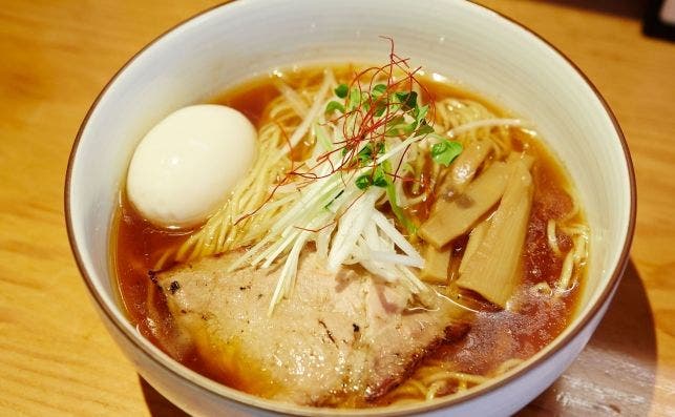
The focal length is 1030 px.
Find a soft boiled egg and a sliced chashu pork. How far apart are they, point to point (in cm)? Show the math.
Soft boiled egg: at (190, 164), depth ≈ 40.5 cm
Sliced chashu pork: at (306, 330), depth ≈ 36.3 cm
Offset across the image ≈ 7.6 cm
Depth offset = 40.5 - 36.3 = 4.2 cm
Distance = sqrt(offset across the image^2 + depth offset^2) = sqrt(7.6^2 + 4.2^2) = 8.7 cm
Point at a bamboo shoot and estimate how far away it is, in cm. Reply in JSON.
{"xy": [502, 242], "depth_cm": 38.8}
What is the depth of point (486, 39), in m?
0.43
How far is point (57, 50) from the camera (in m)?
0.52
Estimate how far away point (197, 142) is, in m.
0.41
